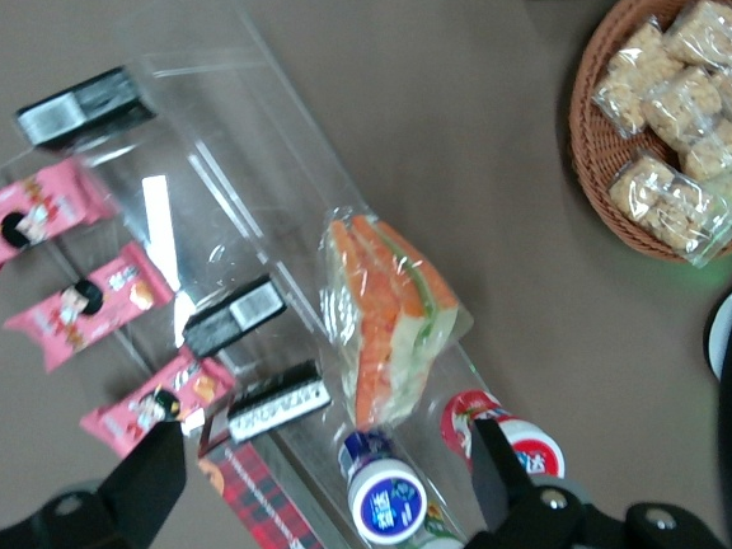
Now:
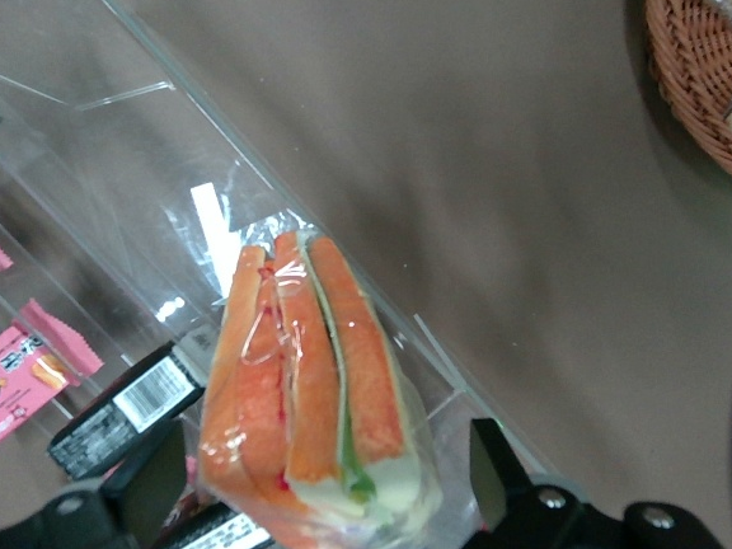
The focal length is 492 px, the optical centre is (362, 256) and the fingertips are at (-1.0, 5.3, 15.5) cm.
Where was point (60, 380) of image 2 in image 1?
[145, 303]
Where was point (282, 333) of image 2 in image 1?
[378, 265]
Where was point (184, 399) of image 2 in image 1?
[274, 312]
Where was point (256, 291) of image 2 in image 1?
[351, 245]
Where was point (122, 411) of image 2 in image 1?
[234, 313]
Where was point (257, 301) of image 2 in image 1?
[355, 250]
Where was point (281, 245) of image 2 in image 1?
[357, 223]
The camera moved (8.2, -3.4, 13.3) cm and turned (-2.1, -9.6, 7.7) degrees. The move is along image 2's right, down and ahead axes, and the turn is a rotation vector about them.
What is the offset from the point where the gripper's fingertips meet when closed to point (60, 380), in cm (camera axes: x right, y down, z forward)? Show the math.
In image 1: (145, 303)
Lens distortion: small
Without the rotation = (145, 303) rotated by (2.1, 9.6, -7.7) degrees = (244, 304)
Parallax in x = 244 - 60 = 184 px
Pixels from centre = 244 - 362 = -118 px
Depth = (focal length · move right - pixels from centre · move ahead) / parallax = (492 · 8.2 - (-118) · 13.3) / 184 = (4034.4 - (-1569.4)) / 184 = 5603.8 / 184 = 30.5 cm
Right of the camera ≈ -19.0 cm
Down from the camera ≈ 7.8 cm
From the fingertips = (right, down, depth) - fingertips = (-19.0, 7.8, 30.5) - (-1.0, 5.3, 15.5) = (-18.0, 2.5, 15.0) cm
Between the fingers? no
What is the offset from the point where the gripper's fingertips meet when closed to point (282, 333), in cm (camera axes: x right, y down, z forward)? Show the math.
In image 1: (378, 265)
Lens distortion: small
Without the rotation = (378, 265) rotated by (2.1, 9.6, -7.7) degrees = (461, 239)
Parallax in x = 461 - 282 = 179 px
Pixels from centre = 461 - 362 = 99 px
Depth = (focal length · move right - pixels from centre · move ahead) / parallax = (492 · 8.2 - 99 · 13.3) / 179 = (4034.4 - 1316.7) / 179 = 2717.7 / 179 = 15.2 cm
Right of the camera = (x - centre x) · depth / focal length = (282 - 362) · 15.2 / 492 = -2.5 cm
Down from the camera = (y - centre y) · depth / focal length = (333 - 256) · 15.2 / 492 = 2.4 cm
From the fingertips = (right, down, depth) - fingertips = (-2.5, 2.4, 15.2) - (-1.0, 5.3, 15.5) = (-1.5, -2.9, -0.3) cm
Between the fingers? no
